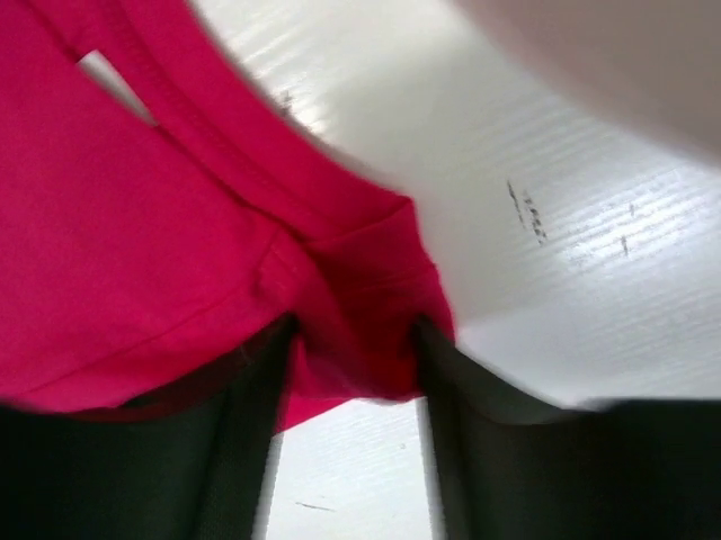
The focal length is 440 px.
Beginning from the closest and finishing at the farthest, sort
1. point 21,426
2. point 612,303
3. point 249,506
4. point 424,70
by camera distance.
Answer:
point 21,426 → point 249,506 → point 424,70 → point 612,303

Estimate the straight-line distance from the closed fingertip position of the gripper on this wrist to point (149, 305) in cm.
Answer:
7.1

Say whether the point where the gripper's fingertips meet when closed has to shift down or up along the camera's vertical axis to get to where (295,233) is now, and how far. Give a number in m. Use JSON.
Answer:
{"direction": "up", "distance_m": 0.029}

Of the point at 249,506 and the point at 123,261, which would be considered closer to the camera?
the point at 249,506

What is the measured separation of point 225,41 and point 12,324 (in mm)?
132

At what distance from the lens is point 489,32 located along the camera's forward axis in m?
0.111

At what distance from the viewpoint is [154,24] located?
0.387ft

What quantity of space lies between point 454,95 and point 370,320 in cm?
7.1

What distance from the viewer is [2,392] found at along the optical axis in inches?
6.82

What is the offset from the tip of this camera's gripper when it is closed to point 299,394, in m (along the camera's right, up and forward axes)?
(-0.020, -0.027, 0.012)

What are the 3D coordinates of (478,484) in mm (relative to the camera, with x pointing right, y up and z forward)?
(15, -30, 61)

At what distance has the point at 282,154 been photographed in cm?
12.9

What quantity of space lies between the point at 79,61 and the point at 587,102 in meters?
0.142

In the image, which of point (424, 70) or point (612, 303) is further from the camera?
point (612, 303)

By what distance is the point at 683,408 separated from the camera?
3.4 centimetres

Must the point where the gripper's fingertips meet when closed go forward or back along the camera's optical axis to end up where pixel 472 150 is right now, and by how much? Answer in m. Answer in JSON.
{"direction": "back", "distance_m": 0.026}

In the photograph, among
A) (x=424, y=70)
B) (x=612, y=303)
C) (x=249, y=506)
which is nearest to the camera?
(x=249, y=506)

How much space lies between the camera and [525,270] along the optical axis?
0.137 metres

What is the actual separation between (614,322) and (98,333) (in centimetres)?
17.7

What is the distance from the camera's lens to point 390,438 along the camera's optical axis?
17.2 cm

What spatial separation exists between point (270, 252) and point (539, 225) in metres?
0.082

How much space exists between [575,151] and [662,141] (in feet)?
0.074

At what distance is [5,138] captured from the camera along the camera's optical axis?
135mm

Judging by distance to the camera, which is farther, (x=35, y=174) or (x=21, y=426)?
(x=35, y=174)

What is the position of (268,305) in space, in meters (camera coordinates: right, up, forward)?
(-0.034, -0.013, 0.147)

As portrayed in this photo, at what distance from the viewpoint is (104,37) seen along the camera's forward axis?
0.121 metres

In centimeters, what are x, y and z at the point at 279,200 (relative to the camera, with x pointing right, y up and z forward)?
(-2.7, 2.0, 13.3)
